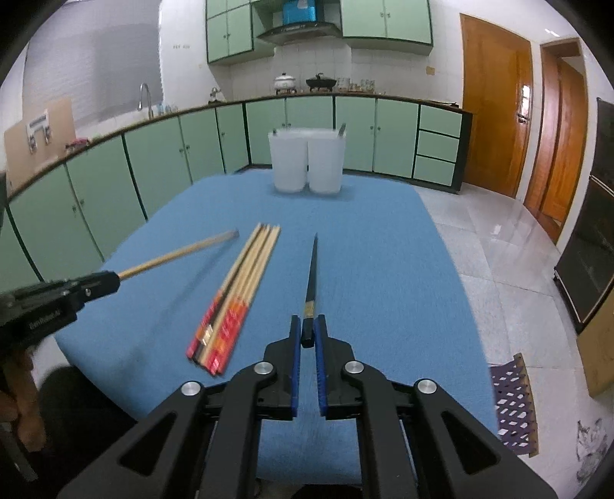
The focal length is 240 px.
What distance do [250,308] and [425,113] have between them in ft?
6.709

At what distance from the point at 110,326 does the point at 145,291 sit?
72mm

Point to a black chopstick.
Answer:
[312,280]

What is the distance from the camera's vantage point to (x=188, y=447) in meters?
0.040

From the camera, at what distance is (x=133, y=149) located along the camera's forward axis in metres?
1.089

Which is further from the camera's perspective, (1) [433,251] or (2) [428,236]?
(2) [428,236]

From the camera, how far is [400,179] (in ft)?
6.353

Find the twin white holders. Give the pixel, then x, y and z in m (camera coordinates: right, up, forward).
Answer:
(326,163), at (0.037, 0.190, 0.429)

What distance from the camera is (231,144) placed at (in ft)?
6.618

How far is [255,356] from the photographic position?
7.73 inches

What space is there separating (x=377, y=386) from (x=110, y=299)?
357mm

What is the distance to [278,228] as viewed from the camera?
357mm

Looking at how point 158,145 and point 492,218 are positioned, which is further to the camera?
point 492,218

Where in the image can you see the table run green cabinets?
(161, 153)

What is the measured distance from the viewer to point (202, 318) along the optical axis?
0.230 m

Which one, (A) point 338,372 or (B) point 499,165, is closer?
(A) point 338,372

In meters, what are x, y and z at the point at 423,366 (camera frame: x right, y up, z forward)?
(0.105, -0.095, 0.179)

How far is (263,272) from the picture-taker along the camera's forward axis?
0.285 m

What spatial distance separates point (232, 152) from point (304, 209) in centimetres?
205.2

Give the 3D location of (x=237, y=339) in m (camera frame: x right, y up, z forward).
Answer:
(-0.067, -0.075, 0.211)
